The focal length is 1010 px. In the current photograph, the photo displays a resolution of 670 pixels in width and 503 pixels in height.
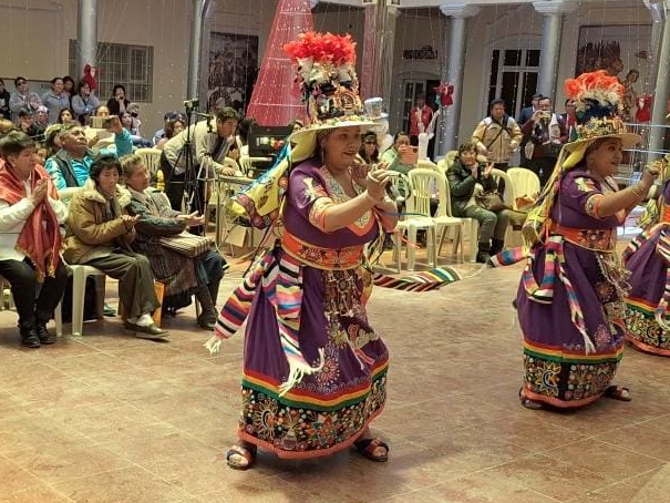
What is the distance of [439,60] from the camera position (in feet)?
70.8

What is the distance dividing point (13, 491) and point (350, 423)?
4.20 feet

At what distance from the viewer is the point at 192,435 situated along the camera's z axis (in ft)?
13.9

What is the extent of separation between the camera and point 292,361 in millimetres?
3640

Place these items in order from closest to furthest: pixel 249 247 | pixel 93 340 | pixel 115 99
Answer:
pixel 93 340 < pixel 249 247 < pixel 115 99

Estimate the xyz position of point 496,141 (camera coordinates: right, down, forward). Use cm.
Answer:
(177, -121, 1126)

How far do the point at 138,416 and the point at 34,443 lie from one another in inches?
21.9

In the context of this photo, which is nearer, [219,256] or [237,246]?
[219,256]

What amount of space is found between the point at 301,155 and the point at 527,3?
1623 centimetres

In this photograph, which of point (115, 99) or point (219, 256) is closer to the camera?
point (219, 256)

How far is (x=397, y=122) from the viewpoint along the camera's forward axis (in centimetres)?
2249

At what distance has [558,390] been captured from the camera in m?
4.89

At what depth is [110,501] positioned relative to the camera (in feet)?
11.5

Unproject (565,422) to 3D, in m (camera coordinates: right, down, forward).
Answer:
(1.07, 0.80, 4.79)

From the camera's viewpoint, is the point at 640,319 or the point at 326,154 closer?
the point at 326,154

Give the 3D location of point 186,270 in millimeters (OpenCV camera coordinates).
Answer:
(-921, 120, 6200)

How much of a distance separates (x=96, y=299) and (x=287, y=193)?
2837 mm

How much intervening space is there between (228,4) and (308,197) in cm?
1660

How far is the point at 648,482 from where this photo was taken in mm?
3956

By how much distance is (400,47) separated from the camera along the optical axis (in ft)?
73.4

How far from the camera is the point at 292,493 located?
3686mm

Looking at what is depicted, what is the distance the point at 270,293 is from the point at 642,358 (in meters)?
3.18

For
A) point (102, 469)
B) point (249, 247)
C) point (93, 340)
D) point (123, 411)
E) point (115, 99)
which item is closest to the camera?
point (102, 469)
